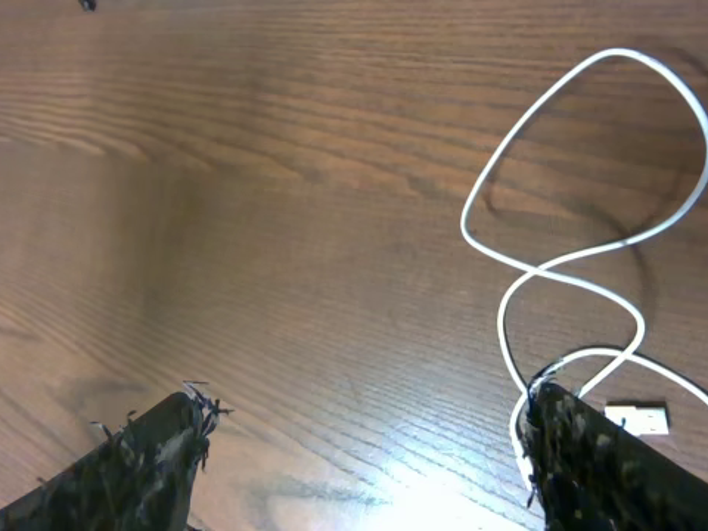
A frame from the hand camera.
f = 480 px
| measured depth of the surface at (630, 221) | 24.7 centimeters. |
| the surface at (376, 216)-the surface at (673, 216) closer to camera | The surface at (673, 216). |
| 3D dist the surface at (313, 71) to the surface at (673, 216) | 25.0 centimeters. |
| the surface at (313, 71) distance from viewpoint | 35.0 centimeters. |
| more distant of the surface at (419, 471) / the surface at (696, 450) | The surface at (419, 471). |
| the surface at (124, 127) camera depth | 43.3 centimeters. |
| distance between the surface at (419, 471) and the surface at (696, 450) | 13.7 centimeters. |
